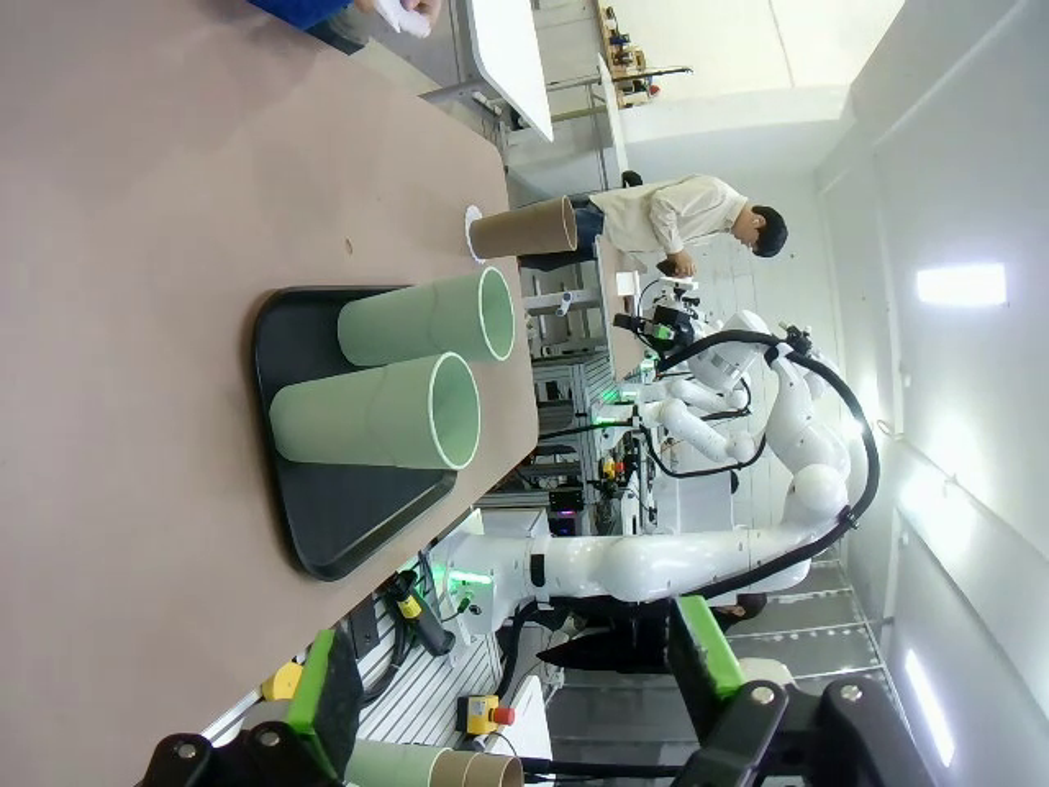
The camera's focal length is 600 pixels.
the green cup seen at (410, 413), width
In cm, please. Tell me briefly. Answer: Measured across, the green cup seen at (410, 413) comes to 7.3cm.
